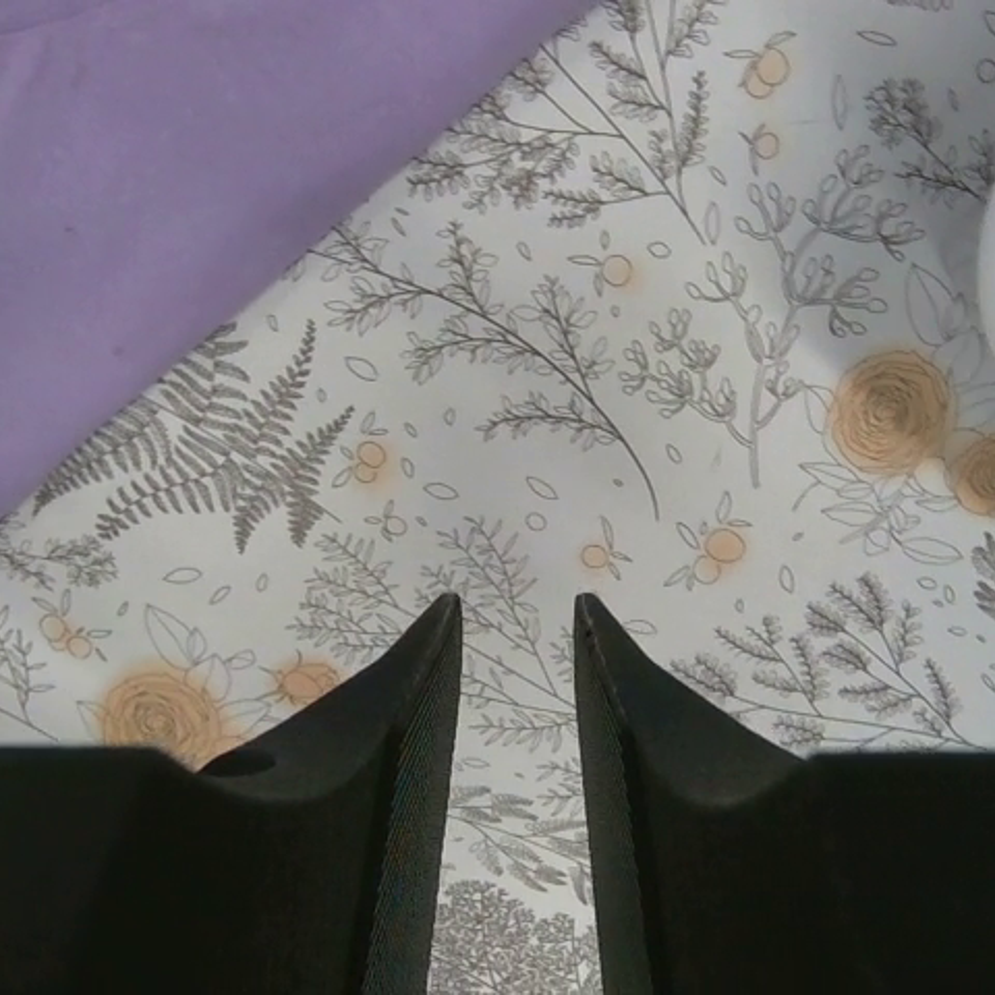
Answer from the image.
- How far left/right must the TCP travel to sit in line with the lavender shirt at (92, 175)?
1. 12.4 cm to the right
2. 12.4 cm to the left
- 2.
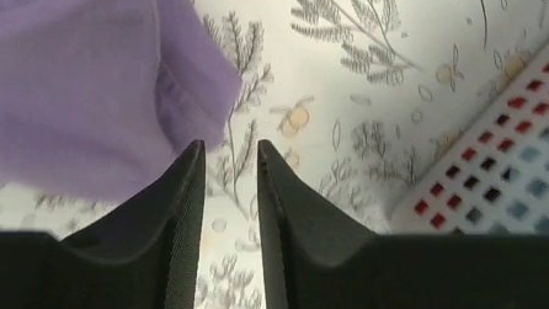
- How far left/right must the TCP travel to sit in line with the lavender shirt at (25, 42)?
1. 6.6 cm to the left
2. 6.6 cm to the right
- 1.
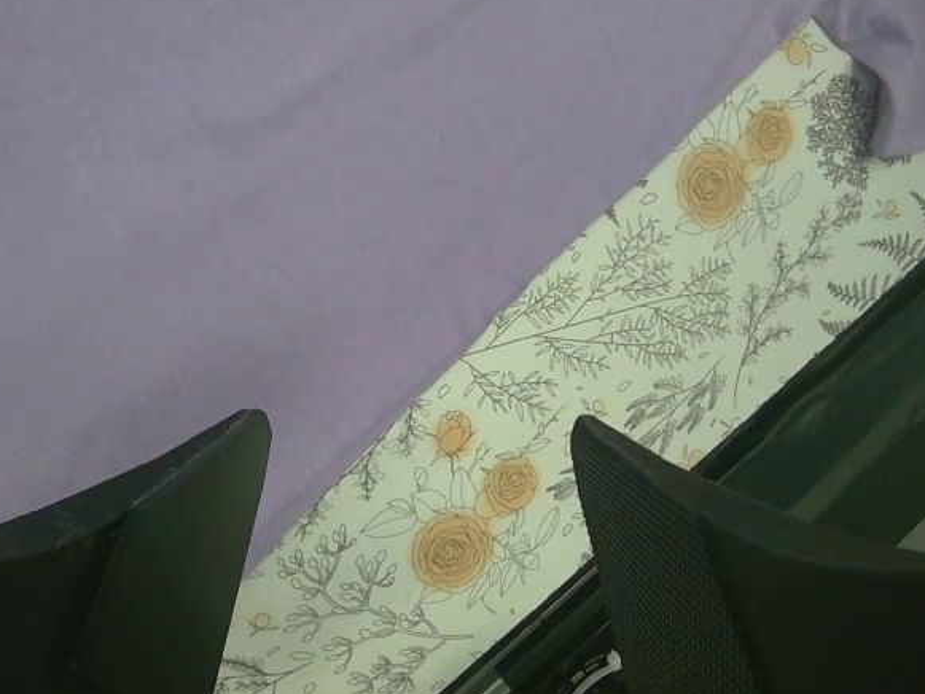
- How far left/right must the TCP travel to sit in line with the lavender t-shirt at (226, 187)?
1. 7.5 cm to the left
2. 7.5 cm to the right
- 1.
